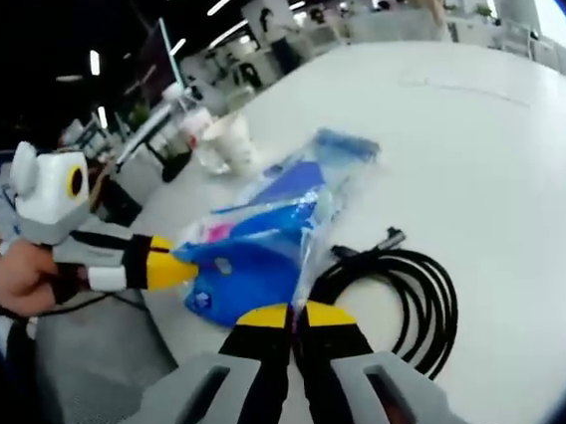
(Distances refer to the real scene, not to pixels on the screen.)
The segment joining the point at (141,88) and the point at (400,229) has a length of 88.3 centimeters.
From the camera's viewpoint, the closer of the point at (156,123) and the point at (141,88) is the point at (156,123).
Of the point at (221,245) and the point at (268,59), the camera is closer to the point at (221,245).
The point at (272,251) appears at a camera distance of 13.4 centimeters.
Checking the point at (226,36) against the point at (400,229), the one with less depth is the point at (400,229).
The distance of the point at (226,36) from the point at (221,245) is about 442.2 centimeters.
